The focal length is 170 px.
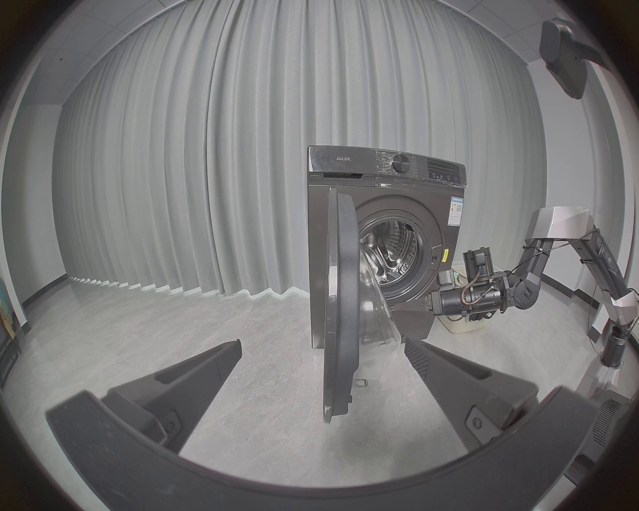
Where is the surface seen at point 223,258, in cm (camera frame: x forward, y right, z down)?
(108.8, -65.0, 2.4)

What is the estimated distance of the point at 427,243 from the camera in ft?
1.933

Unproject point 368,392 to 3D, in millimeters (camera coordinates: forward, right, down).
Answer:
(546, 193, 533)

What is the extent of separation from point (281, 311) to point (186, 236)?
2.871 ft

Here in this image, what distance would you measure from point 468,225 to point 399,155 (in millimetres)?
1194

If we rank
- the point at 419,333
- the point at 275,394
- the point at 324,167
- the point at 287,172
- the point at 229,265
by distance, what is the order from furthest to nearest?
1. the point at 229,265
2. the point at 287,172
3. the point at 419,333
4. the point at 275,394
5. the point at 324,167

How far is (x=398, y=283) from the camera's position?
26.82 inches

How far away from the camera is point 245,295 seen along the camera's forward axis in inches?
47.65

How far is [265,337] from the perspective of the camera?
837 millimetres

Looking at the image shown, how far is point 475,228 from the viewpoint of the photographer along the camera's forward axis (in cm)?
111.7

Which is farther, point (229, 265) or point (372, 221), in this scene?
point (229, 265)

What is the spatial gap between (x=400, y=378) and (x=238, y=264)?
1188 millimetres

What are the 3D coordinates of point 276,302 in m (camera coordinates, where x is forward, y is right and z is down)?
(1.144, -0.292, 0.323)

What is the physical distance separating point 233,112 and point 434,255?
1.317 metres

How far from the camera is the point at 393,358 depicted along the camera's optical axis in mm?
695

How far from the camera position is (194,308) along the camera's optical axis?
1013mm

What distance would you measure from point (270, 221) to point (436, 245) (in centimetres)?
90.9

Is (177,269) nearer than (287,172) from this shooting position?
No

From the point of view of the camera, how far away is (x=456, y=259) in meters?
1.216

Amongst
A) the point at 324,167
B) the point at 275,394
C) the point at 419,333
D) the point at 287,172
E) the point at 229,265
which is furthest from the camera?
the point at 229,265

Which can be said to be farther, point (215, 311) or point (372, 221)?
point (215, 311)

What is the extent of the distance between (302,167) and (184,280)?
121.2cm

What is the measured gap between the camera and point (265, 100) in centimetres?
78.8
